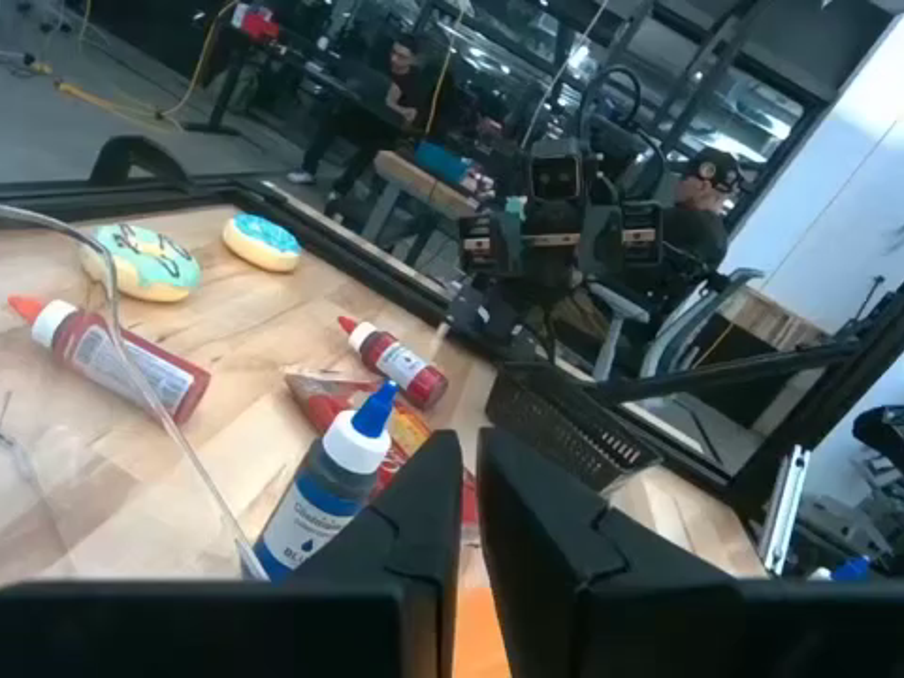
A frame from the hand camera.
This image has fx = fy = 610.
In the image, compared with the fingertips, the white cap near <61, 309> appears higher.
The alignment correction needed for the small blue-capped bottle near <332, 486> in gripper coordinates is 4.8 cm to the left and 9.5 cm down.
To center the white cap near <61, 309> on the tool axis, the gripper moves 21.8 cm to the left and 4.5 cm down.
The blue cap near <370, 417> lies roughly 16.2 cm from the fingertips.
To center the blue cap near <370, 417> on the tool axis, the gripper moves 3.2 cm to the left and 6.6 cm down.
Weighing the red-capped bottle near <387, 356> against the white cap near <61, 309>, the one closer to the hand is the white cap.
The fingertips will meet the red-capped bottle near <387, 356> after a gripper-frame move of 4.0 cm to the left, 14.1 cm down and 41.4 cm forward.
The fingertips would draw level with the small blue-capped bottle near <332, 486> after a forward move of 13.4 cm.
